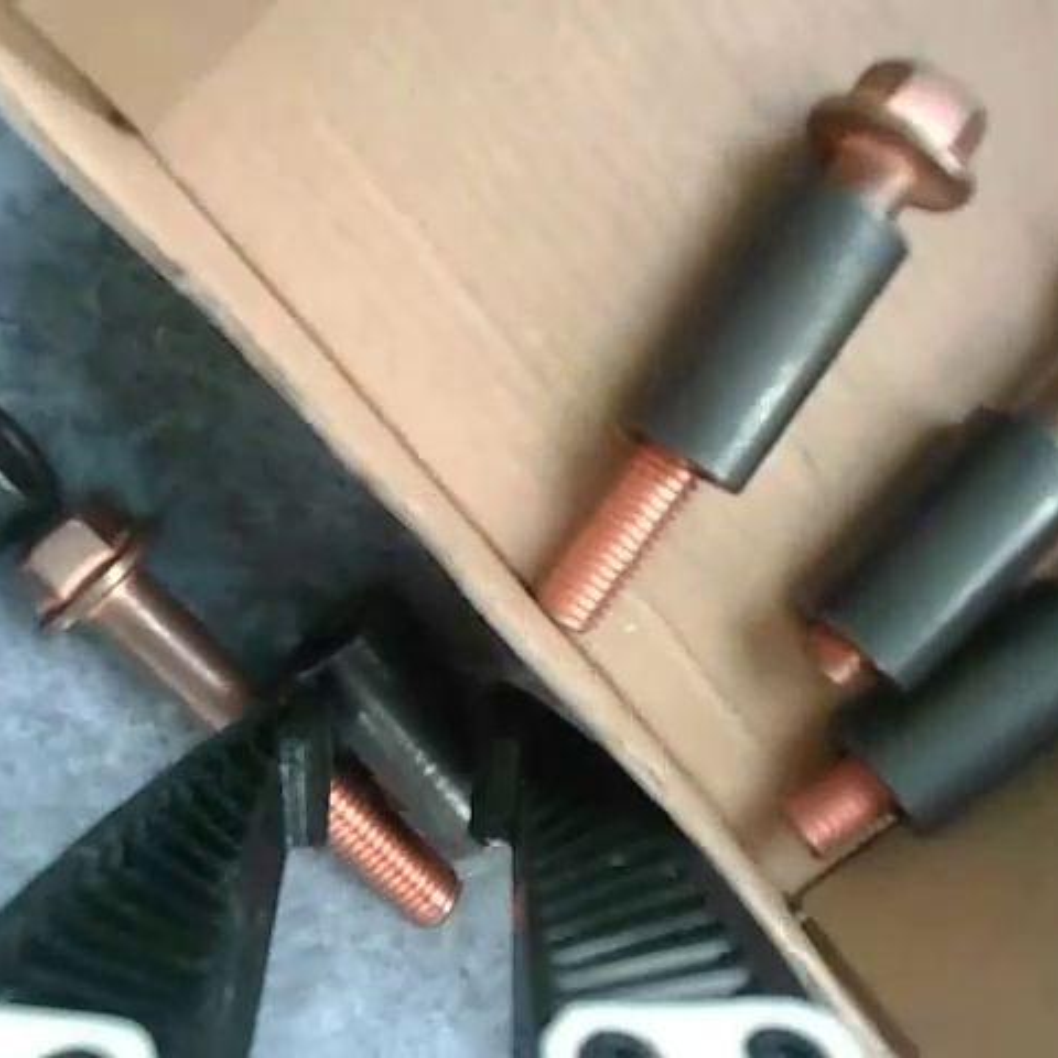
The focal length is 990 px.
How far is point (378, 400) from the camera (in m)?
0.125
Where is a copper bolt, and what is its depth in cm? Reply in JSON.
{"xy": [836, 814], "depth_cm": 13.3}
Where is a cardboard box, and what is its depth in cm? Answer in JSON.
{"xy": [450, 210], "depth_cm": 12.2}
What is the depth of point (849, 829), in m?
0.133
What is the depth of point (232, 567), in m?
0.131
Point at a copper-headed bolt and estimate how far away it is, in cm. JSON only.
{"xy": [895, 142], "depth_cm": 10.8}
